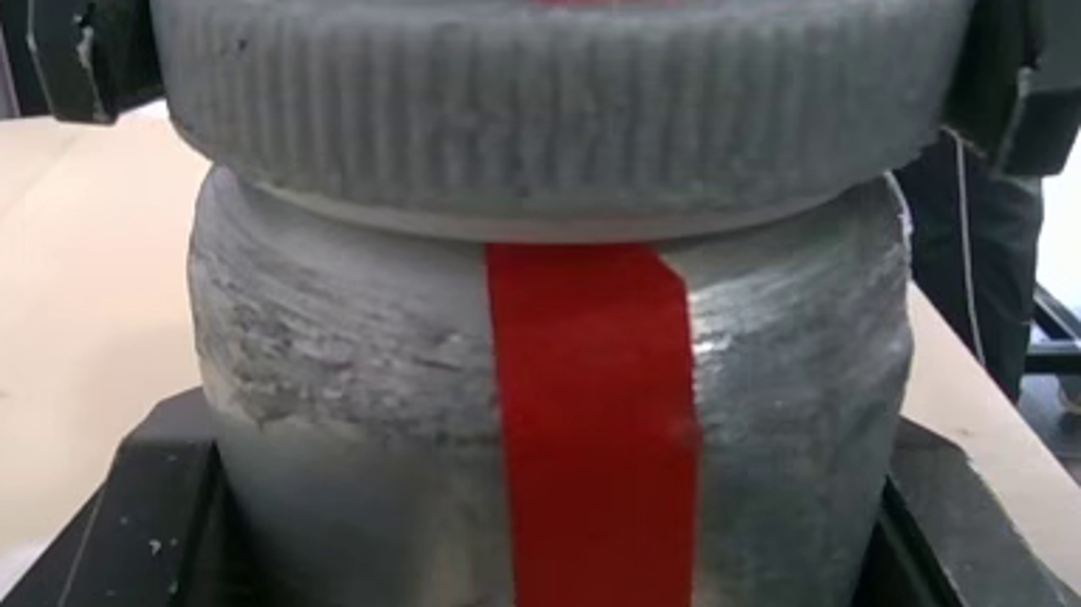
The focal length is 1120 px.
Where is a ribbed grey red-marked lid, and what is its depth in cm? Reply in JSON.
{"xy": [416, 38], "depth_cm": 5.3}
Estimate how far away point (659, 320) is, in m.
0.057
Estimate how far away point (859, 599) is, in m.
0.072
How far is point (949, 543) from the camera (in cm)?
6.7
